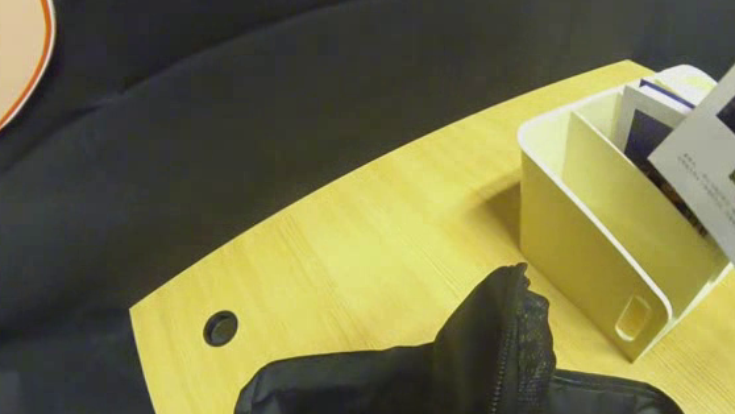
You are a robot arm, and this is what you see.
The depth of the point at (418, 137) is 692 mm.
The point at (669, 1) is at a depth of 556 mm.
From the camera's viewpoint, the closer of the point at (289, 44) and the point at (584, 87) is the point at (289, 44).
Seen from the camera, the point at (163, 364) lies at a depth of 507 mm.
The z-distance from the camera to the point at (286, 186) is 620 mm.
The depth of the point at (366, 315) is 485 mm.
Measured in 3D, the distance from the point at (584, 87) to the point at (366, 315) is 641 mm.
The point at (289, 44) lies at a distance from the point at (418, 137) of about 315 mm.
